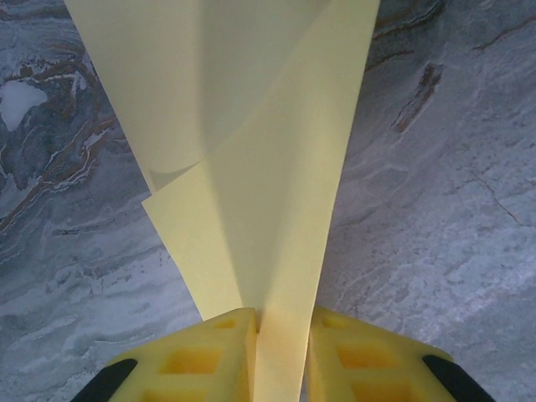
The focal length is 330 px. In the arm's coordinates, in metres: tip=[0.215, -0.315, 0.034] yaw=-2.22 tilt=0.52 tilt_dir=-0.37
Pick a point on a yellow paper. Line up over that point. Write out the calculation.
Yellow paper: at (240, 222)
Where the gripper would land: (279, 318)
Error right in the picture ≈ -0.015 m
Error up in the picture ≈ 0.029 m
Picture right, in the arm's axes = (cos(yaw), sin(yaw)) = (cos(-2.22), sin(-2.22)) = (-0.605, -0.797)
Picture up, in the arm's axes = (-sin(yaw), cos(yaw)) = (0.797, -0.605)
Move = error right × picture right + error up × picture up = -0.015 × (-0.605, -0.797) + 0.029 × (0.797, -0.605) = (0.032, -0.006) m
Goal = tip + move = (0.215, -0.315) + (0.032, -0.006) = (0.247, -0.321) m
Length of the move = √(0.032² + (-0.006)²) = 0.033 m
Lined up to begin with (within 0.02 m)? 0.033 ≥ 0.02, so no
